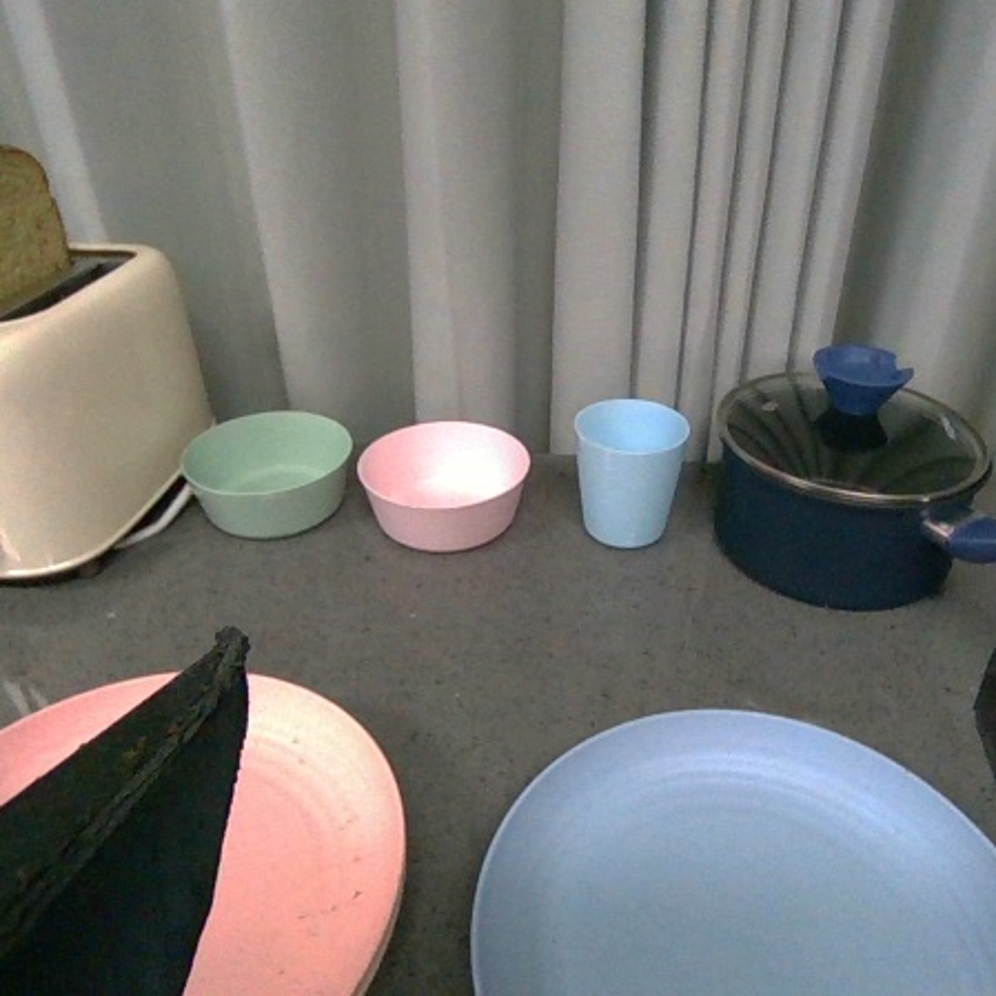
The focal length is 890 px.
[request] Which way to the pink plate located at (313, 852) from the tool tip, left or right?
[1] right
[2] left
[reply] 2
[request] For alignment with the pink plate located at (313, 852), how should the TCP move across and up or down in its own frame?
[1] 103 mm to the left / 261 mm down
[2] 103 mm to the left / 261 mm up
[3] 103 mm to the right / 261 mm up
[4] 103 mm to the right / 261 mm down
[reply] 1
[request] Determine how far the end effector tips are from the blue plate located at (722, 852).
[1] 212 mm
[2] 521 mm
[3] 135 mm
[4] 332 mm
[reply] 4
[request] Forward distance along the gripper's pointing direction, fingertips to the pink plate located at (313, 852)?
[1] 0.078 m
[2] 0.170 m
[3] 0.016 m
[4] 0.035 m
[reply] 2
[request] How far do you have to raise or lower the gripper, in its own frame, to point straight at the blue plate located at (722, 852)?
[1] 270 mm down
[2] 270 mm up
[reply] 1
